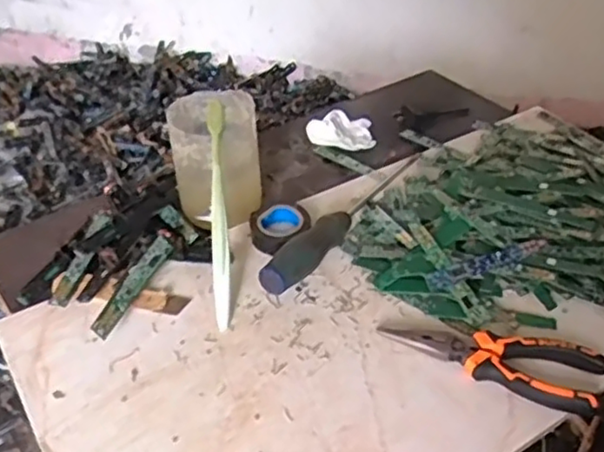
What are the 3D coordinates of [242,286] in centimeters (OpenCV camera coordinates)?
(-4.7, 4.9, 54.1)

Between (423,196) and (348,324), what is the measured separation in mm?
153

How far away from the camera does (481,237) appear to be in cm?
54.4

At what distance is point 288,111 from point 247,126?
87.3cm

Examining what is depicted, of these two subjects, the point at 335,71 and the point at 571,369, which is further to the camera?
the point at 335,71

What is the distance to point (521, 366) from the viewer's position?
1.564ft

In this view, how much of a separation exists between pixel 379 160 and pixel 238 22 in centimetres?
84.2

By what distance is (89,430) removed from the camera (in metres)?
0.44

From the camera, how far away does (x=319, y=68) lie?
1422 mm

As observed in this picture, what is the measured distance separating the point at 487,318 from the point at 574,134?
278mm

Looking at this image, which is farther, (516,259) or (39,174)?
(39,174)

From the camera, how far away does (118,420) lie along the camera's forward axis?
0.45 m

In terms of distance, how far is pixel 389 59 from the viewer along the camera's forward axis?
136.6cm

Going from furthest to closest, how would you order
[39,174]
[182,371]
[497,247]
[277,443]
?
[39,174]
[497,247]
[182,371]
[277,443]

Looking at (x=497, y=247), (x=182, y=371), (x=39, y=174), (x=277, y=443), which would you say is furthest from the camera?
(x=39, y=174)

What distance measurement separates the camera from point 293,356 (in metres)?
0.49

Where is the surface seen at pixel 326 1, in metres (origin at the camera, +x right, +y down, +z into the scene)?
(0.049, -0.449, 1.340)

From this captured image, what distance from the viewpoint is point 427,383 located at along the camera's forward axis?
1.535 feet

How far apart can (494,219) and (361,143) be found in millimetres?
192

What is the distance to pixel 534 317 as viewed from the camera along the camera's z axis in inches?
20.25

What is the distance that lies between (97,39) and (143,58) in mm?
112

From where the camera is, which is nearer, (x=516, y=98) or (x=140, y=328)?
(x=140, y=328)

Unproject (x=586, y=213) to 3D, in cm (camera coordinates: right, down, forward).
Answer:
(23.5, -1.0, 54.4)
